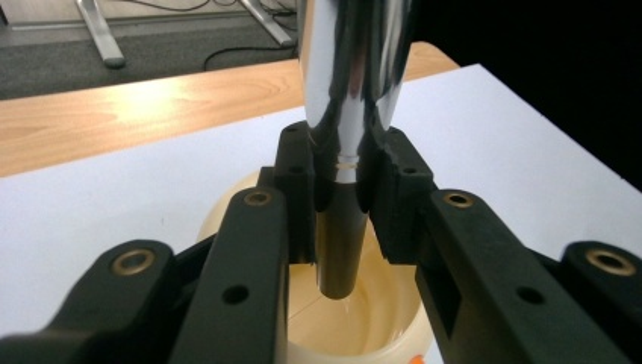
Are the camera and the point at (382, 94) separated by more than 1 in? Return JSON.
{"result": true}
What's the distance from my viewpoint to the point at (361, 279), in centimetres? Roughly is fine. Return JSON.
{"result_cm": 20}
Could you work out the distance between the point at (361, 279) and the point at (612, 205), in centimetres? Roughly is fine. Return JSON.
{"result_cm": 37}
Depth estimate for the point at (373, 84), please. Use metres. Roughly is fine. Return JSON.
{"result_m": 0.08}
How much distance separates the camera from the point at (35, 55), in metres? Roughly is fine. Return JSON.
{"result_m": 1.15}
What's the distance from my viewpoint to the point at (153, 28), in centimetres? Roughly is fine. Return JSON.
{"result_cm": 145}
